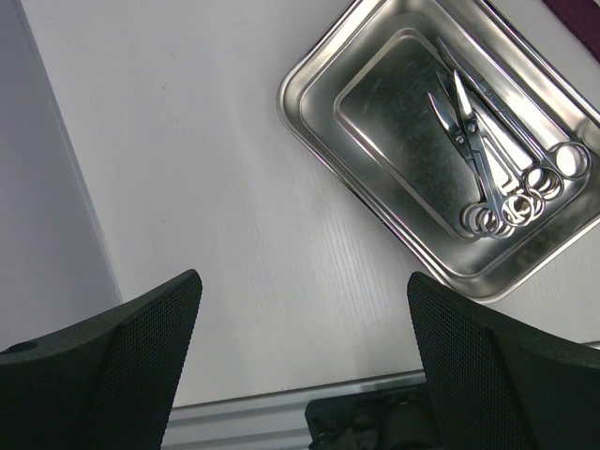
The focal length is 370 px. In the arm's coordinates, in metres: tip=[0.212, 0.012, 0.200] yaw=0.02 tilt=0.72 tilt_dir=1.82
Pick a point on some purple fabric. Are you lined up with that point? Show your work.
Purple fabric: at (579, 14)
Going straight down, the gripper lands at: (346, 217)
Offset right in the picture ≈ 0.171 m
Offset up in the picture ≈ 0.159 m
Picture right, in the arm's axes = (cos(yaw), sin(yaw)) = (cos(0.02), sin(0.02)) = (1.000, 0.020)
Picture up, in the arm's axes = (-sin(yaw), cos(yaw)) = (-0.020, 1.000)
Move = offset right × picture right + offset up × picture up = 0.171 × (1.000, 0.020) + 0.159 × (-0.020, 1.000) = (0.168, 0.162) m
New position = tip + move = (0.212, 0.012) + (0.168, 0.162) = (0.380, 0.174) m
Distance to move = √(0.168² + 0.162²) = 0.233 m
Lined up (within 0.02 m)? 0.233 ≥ 0.02, so no
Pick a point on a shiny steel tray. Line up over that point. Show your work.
Shiny steel tray: at (352, 102)
Going straight down, the gripper lands at: (346, 217)
Offset right in the picture ≈ 0.004 m
Offset up in the picture ≈ 0.100 m
Picture right, in the arm's axes = (cos(yaw), sin(yaw)) = (cos(0.02), sin(0.02)) = (1.000, 0.020)
Picture up, in the arm's axes = (-sin(yaw), cos(yaw)) = (-0.020, 1.000)
Move = offset right × picture right + offset up × picture up = 0.004 × (1.000, 0.020) + 0.100 × (-0.020, 1.000) = (0.002, 0.100) m
New position = tip + move = (0.212, 0.012) + (0.002, 0.100) = (0.214, 0.112) m
Distance to move = √(0.002² + 0.100²) = 0.100 m
Lined up already (within 0.02 m)? 0.100 ≥ 0.02, so no
